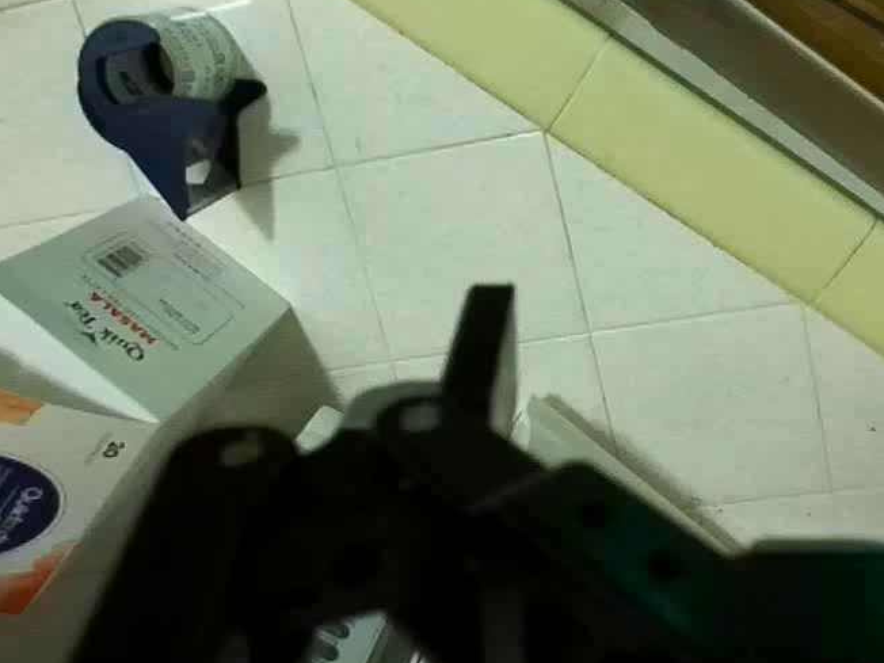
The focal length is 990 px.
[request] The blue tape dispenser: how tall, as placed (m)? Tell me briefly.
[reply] The blue tape dispenser stands 0.058 meters high.
